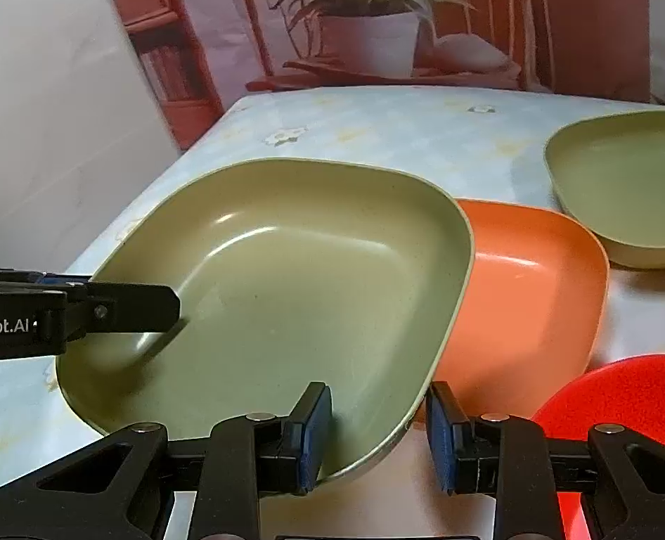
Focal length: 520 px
I want to know how far the spot at (250, 150) is from the camera. Measure in centimeters. Roughly is fine.
Depth: 52 centimetres.
I want to know how far the spot at (427, 288) is from the camera. Measure in centimeters. Roughly is fine.
Depth: 18 centimetres.
I want to know how far the spot at (525, 461) is from the camera. Measure in centimeters. Roughly is fine.
Depth: 8 centimetres.
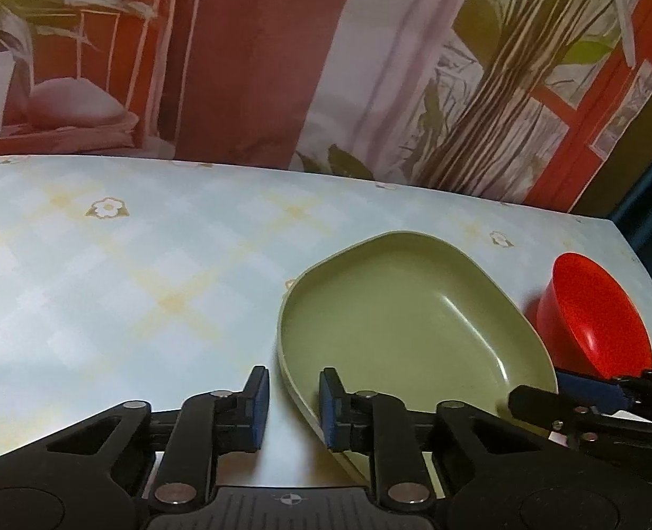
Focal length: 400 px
I want to know how far the spot at (295, 266) is from the camera. Measure in centimeters. Roughly is fine.
Depth: 23 centimetres.
I want to know how far the spot at (517, 165) is from the camera. Measure in centimeters. Roughly is fine.
Depth: 40 centimetres.
I want to know how far the spot at (590, 383) is from the camera. Measure in centimeters. Roughly is fine.
Depth: 18 centimetres.
